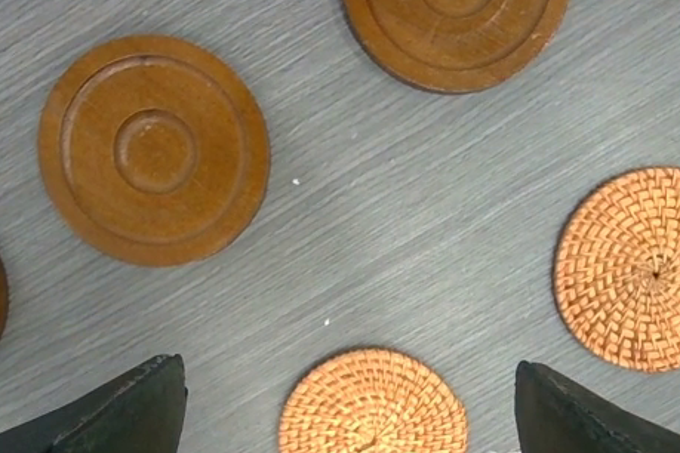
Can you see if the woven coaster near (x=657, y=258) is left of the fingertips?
nope
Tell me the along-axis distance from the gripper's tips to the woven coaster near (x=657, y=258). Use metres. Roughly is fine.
0.14 m
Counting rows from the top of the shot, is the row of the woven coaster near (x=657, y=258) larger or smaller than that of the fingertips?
smaller
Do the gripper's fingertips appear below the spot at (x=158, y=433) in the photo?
nope
